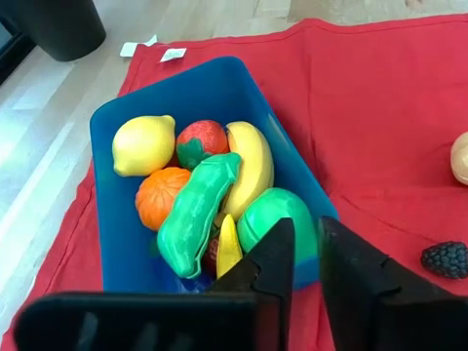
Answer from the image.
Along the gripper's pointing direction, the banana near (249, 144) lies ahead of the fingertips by 14.0 cm.
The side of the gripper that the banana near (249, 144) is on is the left.
